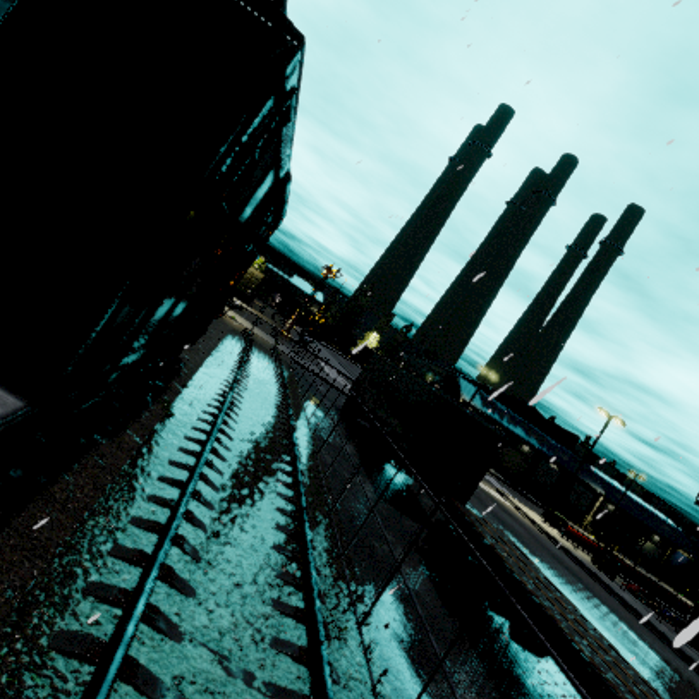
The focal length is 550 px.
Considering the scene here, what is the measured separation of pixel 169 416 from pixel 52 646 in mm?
6870

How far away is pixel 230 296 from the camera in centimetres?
1429

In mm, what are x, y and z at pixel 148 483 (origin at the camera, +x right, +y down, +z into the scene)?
(-2858, 1864, 7936)

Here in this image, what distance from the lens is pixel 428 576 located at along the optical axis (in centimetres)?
1401

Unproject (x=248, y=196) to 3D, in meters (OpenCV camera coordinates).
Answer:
(-1.30, -1.97, 6.85)

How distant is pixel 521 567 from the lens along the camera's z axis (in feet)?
42.1

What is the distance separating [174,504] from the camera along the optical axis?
298 inches

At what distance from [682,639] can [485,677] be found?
1059 centimetres

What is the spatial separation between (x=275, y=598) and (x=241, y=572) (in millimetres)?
540

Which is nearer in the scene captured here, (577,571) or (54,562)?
(54,562)

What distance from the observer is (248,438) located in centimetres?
1307

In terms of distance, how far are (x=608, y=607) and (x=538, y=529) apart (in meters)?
12.7

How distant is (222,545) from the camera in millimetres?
7607

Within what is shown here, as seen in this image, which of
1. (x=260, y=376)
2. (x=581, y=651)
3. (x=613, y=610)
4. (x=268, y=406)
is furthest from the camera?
(x=613, y=610)

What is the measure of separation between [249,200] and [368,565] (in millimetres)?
7498

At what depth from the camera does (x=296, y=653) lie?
6346mm

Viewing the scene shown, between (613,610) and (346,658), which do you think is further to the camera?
(613,610)

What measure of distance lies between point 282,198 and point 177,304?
12.2ft

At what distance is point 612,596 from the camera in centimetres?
3145

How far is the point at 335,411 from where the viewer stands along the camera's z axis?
31416 millimetres

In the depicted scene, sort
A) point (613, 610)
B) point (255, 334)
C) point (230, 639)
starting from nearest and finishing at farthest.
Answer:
point (230, 639)
point (613, 610)
point (255, 334)

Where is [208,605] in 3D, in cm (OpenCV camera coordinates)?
(-153, 274, 619)

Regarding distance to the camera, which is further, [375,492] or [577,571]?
[577,571]
